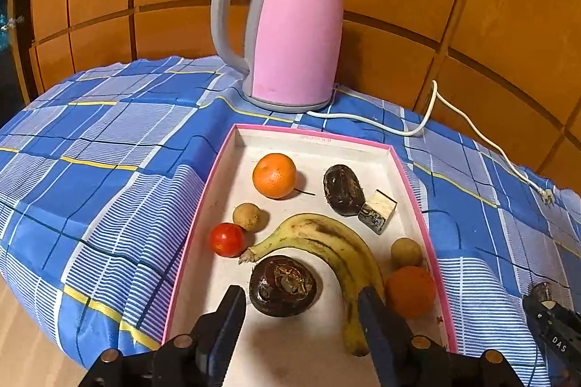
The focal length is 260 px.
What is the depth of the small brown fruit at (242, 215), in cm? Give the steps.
True span: about 2.2 cm
Edges: (232, 213), (259, 219)
Span in pixels = sqrt((259 - 232)^2 + (219 - 213)^2) = 28 px
Depth = focal length * true span / span in pixels = 260 * 2.2 / 28 = 20.4 cm
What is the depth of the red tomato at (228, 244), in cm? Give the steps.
True span: about 2.6 cm
Edges: (223, 223), (231, 257)
Span in pixels = sqrt((231 - 223)^2 + (257 - 223)^2) = 35 px
Depth = focal length * true span / span in pixels = 260 * 2.6 / 35 = 19.3 cm
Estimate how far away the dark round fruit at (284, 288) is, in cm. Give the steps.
True span: about 4.4 cm
Edges: (251, 277), (314, 298)
Span in pixels = sqrt((314 - 251)^2 + (298 - 277)^2) = 66 px
Depth = focal length * true span / span in pixels = 260 * 4.4 / 66 = 17.3 cm
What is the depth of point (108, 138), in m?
0.283
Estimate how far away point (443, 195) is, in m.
0.306
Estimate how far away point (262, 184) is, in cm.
22.3
